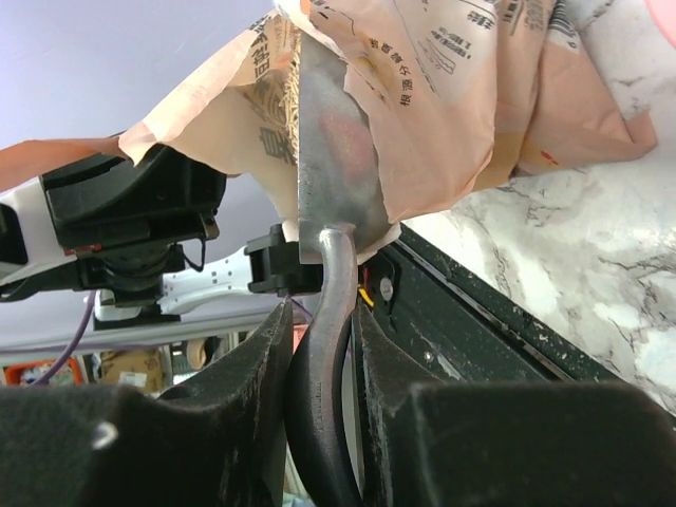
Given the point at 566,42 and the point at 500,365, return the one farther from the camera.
point at 500,365
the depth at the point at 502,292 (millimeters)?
326
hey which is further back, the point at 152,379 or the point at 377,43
point at 152,379
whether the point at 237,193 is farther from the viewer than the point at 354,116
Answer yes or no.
yes
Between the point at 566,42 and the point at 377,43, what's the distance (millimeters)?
129
